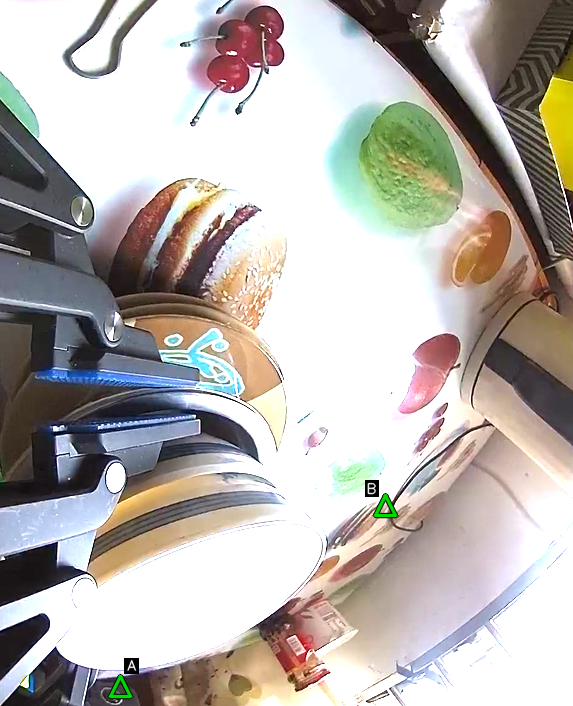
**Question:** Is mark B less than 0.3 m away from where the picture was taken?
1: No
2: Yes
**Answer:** 1

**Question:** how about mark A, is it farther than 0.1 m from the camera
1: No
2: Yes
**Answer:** 2

